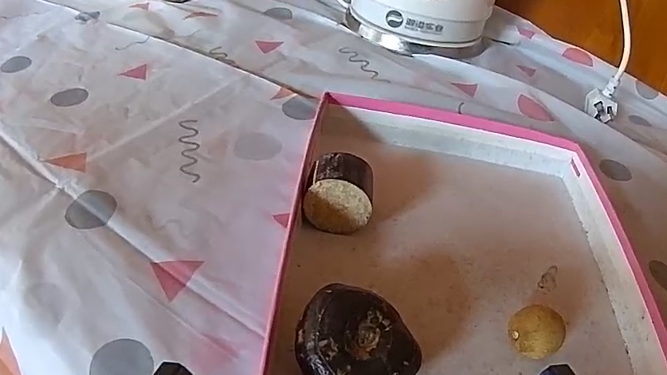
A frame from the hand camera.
Question: Should a claim that the small pale round fruit near x=537, y=330 takes up more space than the dark lumpy fruit near x=356, y=348 be corrected?
A. no
B. yes
Answer: B

Question: Suppose the cut dark cylinder near x=338, y=193 gets towed away from the small pale round fruit near x=537, y=330. Which side of the cut dark cylinder near x=338, y=193 is at the back, right or left?
A. left
B. right
Answer: B

Question: After rotating the image 360 degrees, is the cut dark cylinder near x=338, y=193 on the right or left of the small pale round fruit near x=537, y=330?
A. right
B. left
Answer: B

Question: A graduated filter darkens the photo progressively toward its bottom edge. Which of the small pale round fruit near x=537, y=330 or the cut dark cylinder near x=338, y=193 gets darkened more?
A. the small pale round fruit
B. the cut dark cylinder
Answer: A

Question: In standard image coordinates, where y grows downward, which of the dark lumpy fruit near x=356, y=348 or the cut dark cylinder near x=338, y=193 has the smaller y value?
A. the cut dark cylinder
B. the dark lumpy fruit
Answer: A

